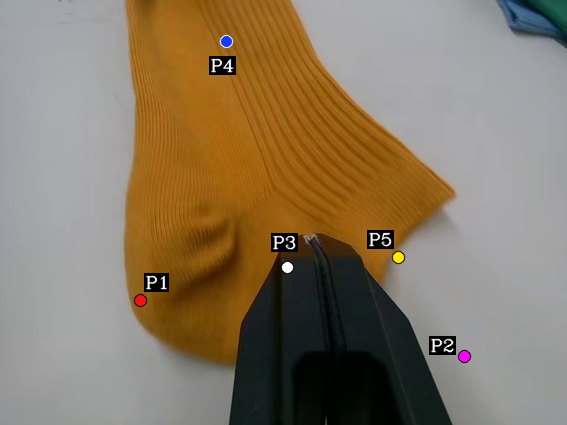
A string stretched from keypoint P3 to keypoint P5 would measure 4.5 cm.
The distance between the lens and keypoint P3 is 7.3 cm.
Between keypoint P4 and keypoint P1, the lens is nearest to keypoint P1.
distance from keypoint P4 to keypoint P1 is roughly 11.0 cm
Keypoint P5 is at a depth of 10.3 cm.
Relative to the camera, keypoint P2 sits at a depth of 9.0 cm.
